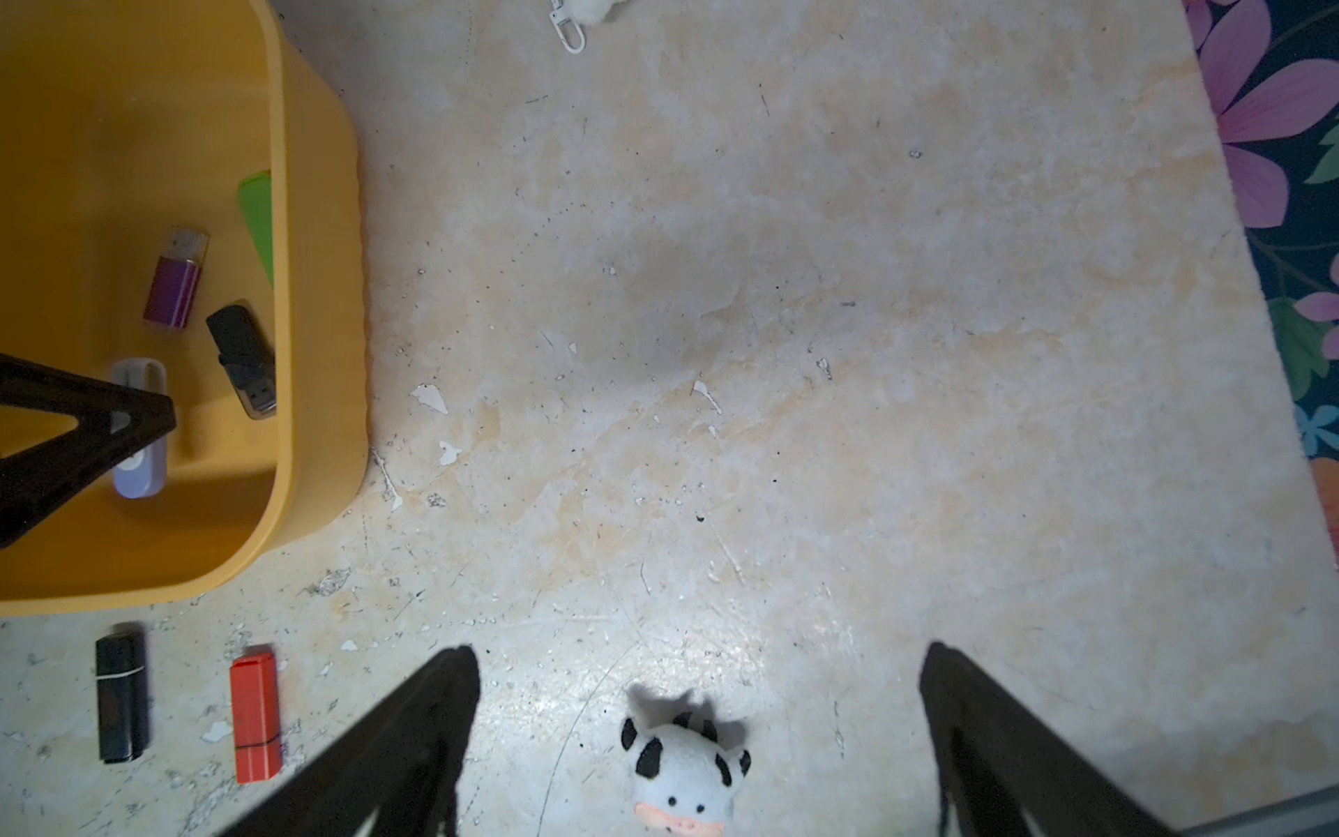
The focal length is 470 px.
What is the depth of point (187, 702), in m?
0.24
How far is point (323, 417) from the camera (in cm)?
20.1
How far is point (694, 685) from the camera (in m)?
0.24
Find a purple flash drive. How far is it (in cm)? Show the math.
Pixel: (183, 254)
Edges: (163, 324), (190, 230)
Span in the image = sqrt((190 - 163)^2 + (324 - 230)^2) = 98 px
Real span: about 4.7 cm
Depth = focal length * real span / span in the image = 470 * 4.7 / 98 = 22.5 cm
